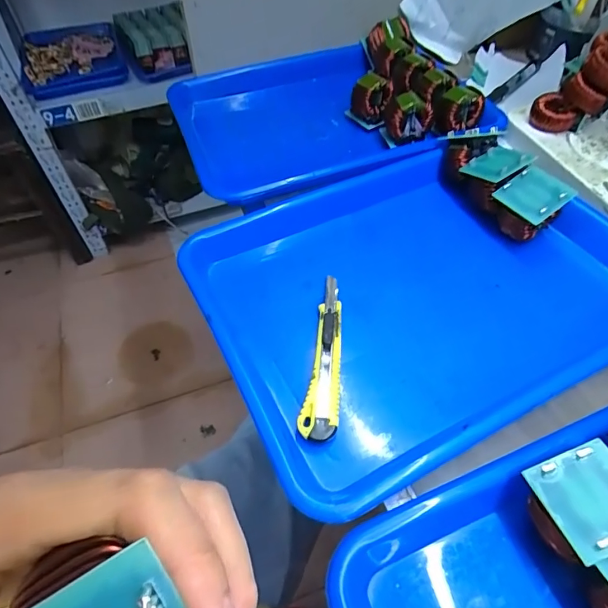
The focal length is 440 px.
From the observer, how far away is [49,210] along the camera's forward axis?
1336 millimetres

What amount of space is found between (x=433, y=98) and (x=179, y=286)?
1.19 m

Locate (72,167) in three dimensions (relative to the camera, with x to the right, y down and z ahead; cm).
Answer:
(-65.0, -38.3, 124.9)

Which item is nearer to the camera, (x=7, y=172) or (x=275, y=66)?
(x=275, y=66)

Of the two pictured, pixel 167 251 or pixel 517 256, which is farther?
pixel 167 251

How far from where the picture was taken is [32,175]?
4.006 ft

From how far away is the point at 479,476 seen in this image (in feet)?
0.80

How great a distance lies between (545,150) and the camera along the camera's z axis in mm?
450

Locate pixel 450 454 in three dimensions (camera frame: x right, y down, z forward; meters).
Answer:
(0.083, 0.086, 0.254)

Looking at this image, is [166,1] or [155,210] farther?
[155,210]

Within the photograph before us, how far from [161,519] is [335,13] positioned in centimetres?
72.6

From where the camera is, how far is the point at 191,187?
1389 millimetres

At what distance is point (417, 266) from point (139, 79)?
1.05 meters

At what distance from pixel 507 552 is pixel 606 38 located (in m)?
0.49

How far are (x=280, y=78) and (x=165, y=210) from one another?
95.0 cm

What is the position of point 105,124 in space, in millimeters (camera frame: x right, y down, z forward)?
(-654, -593, 1466)

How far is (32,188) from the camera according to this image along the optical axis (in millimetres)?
1277

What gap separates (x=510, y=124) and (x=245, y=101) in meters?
0.33

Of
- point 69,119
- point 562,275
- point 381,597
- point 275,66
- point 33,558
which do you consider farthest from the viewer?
point 69,119

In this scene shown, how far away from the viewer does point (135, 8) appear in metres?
1.29

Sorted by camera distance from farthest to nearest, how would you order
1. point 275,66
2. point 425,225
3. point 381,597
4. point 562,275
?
1. point 275,66
2. point 425,225
3. point 562,275
4. point 381,597

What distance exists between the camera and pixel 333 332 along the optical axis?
325 mm

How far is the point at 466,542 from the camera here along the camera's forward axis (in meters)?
0.24
